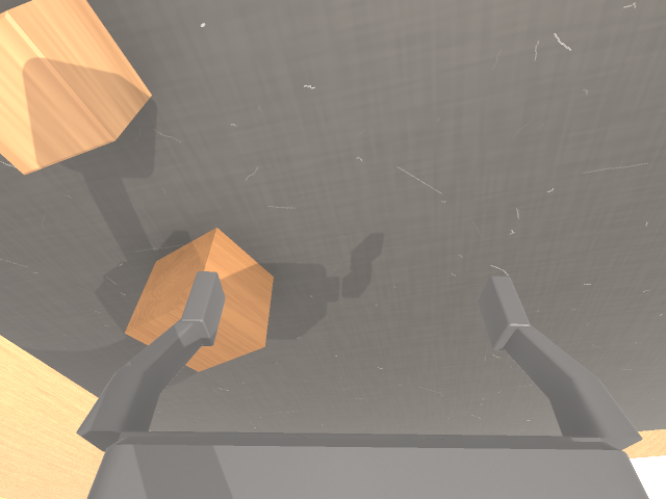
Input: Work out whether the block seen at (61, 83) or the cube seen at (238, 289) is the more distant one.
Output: the cube
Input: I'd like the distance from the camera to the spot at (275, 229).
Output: 23.2 cm
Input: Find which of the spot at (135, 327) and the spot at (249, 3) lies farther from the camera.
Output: the spot at (135, 327)
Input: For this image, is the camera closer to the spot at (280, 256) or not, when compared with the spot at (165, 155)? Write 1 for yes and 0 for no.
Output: 0
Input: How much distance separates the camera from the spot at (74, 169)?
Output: 19.9 cm
